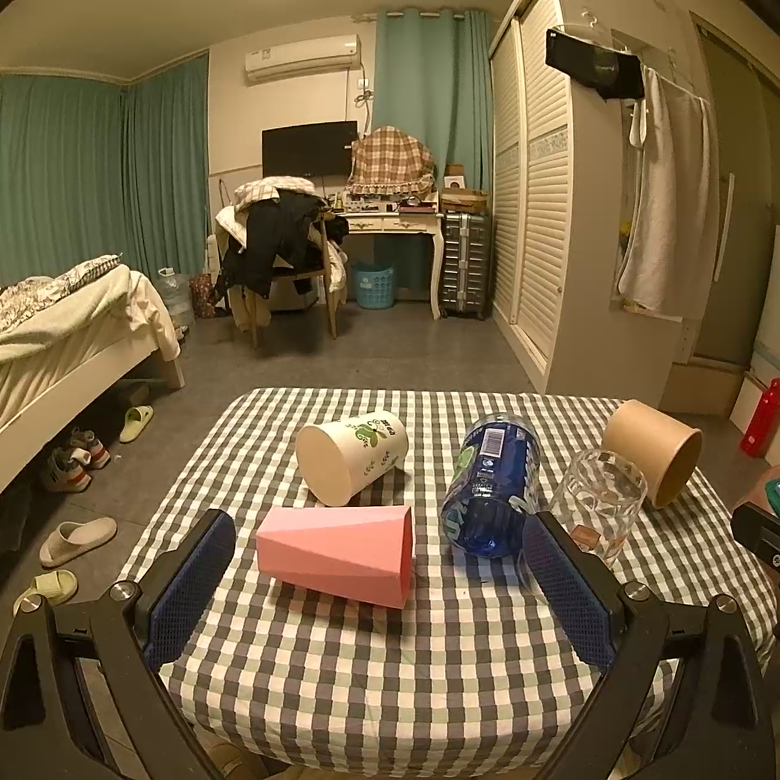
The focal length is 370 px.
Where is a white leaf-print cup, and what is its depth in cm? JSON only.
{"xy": [349, 452], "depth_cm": 27.9}
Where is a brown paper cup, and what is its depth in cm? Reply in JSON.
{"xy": [653, 450], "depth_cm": 26.4}
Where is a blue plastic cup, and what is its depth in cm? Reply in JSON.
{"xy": [491, 489], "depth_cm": 23.2}
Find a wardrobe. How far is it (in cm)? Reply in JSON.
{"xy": [547, 239], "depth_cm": 140.0}
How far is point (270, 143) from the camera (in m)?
2.203
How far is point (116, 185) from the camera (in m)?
2.333
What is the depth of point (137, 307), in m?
1.229
